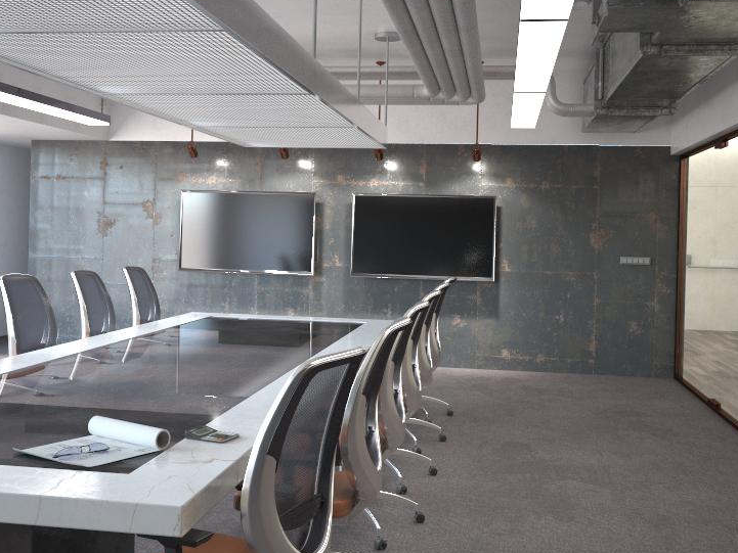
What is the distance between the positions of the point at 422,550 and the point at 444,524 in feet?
1.37

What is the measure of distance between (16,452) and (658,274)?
821cm

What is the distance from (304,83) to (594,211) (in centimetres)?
593

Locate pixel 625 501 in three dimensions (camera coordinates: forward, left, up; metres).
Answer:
(5.30, -1.48, -1.29)

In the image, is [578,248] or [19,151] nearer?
[578,248]

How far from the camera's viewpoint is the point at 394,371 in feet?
15.9

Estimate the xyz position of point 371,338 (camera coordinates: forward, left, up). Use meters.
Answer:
(6.50, -0.01, -0.44)

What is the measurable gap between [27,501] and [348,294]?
7973 millimetres

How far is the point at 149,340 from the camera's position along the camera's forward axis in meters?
6.07

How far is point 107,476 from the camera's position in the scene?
2.76 m

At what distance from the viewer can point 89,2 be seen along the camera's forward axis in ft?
10.6

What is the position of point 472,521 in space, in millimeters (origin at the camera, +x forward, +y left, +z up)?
(4841, -543, -1289)

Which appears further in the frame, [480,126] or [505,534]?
[480,126]

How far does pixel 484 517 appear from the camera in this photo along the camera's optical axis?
4918 millimetres

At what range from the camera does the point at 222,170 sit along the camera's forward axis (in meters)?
10.6

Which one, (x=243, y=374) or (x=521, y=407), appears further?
(x=521, y=407)

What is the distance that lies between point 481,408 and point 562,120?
3.74 meters

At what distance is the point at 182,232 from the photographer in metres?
10.6

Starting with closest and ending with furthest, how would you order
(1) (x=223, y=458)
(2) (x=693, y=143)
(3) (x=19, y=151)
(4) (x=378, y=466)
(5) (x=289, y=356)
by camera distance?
(1) (x=223, y=458)
(4) (x=378, y=466)
(5) (x=289, y=356)
(2) (x=693, y=143)
(3) (x=19, y=151)

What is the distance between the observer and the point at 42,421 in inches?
138

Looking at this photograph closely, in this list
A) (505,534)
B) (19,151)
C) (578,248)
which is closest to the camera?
(505,534)

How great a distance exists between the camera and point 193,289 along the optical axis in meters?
10.8

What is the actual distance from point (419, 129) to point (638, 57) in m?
4.57
